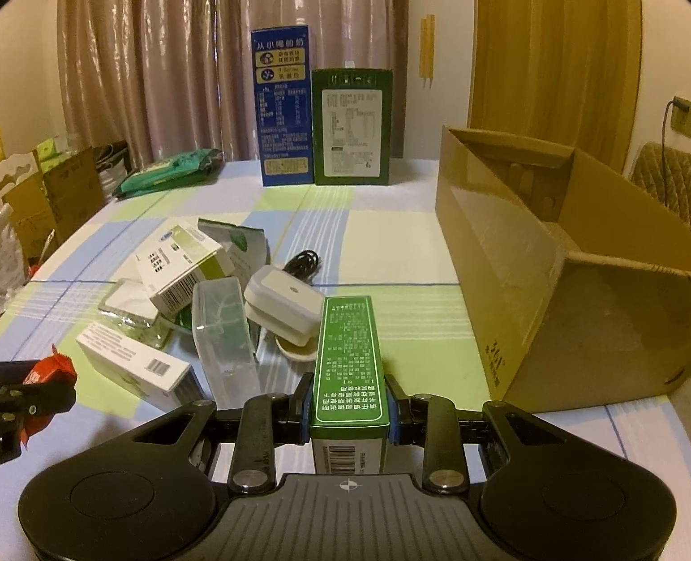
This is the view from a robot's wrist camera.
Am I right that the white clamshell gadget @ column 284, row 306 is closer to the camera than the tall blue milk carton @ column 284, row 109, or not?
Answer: yes
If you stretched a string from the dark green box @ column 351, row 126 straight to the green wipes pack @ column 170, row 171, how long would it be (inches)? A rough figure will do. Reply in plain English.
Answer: The real-world distance between the dark green box @ column 351, row 126 and the green wipes pack @ column 170, row 171 is approximately 14 inches.
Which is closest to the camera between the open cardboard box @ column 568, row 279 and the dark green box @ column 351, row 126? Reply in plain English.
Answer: The open cardboard box @ column 568, row 279 and the dark green box @ column 351, row 126 differ in depth, and the closer of them is the open cardboard box.
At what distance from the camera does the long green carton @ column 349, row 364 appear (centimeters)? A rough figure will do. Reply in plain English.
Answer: In camera coordinates, the long green carton @ column 349, row 364 has a depth of 13 centimeters.
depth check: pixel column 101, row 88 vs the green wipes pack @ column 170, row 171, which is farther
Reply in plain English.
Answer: Between pixel column 101, row 88 and the green wipes pack @ column 170, row 171, the one lying at greater depth is pixel column 101, row 88.
